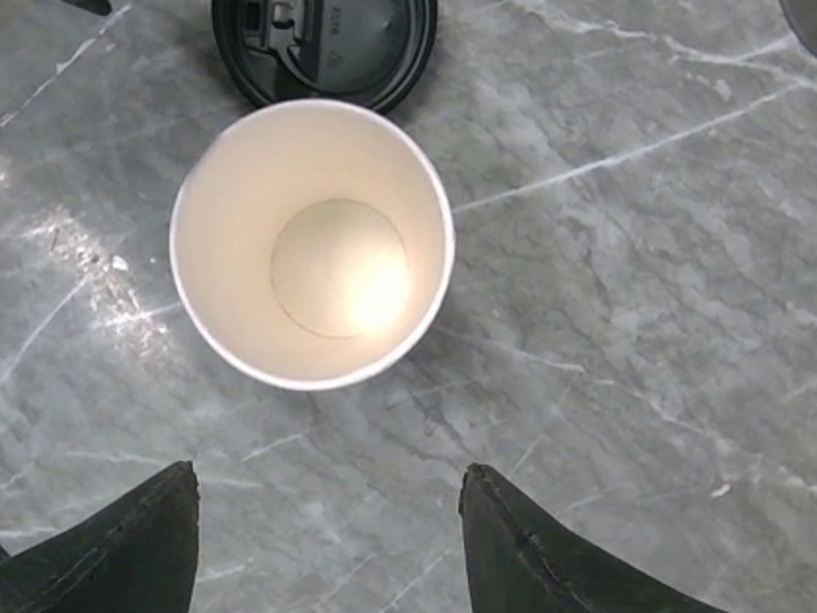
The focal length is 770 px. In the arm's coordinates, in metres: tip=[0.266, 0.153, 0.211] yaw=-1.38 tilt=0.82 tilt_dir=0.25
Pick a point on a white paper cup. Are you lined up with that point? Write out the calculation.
White paper cup: at (312, 223)
Where the gripper would land if lowered straight down: (378, 400)
Error right in the image ~ -0.029 m
Error up in the image ~ 0.079 m
Image right, in the arm's axes = (cos(yaw), sin(yaw)) = (cos(-1.38), sin(-1.38)) = (0.190, -0.982)
Image up, in the arm's axes = (-sin(yaw), cos(yaw)) = (0.982, 0.190)
Move = error right * image right + error up * image up = -0.029 * (0.190, -0.982) + 0.079 * (0.982, 0.190) = (0.072, 0.043) m
Target = tip + move = (0.266, 0.153) + (0.072, 0.043) = (0.338, 0.196) m
Distance to move = sqrt(0.072**2 + 0.043**2) = 0.084 m
Lined up (within 0.02 m)? 0.084 >= 0.02, so no
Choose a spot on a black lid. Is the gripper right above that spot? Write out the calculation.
Black lid: at (322, 4)
Where the gripper would land if lowered straight down: (378, 400)
Error right in the image ~ -0.023 m
Error up in the image ~ 0.170 m
Image right, in the arm's axes = (cos(yaw), sin(yaw)) = (cos(-1.38), sin(-1.38)) = (0.190, -0.982)
Image up, in the arm's axes = (-sin(yaw), cos(yaw)) = (0.982, 0.190)
Move = error right * image right + error up * image up = -0.023 * (0.190, -0.982) + 0.170 * (0.982, 0.190) = (0.163, 0.055) m
Target = tip + move = (0.266, 0.153) + (0.163, 0.055) = (0.429, 0.208) m
Distance to move = sqrt(0.163**2 + 0.055**2) = 0.172 m
Lined up (within 0.02 m)? 0.172 >= 0.02, so no
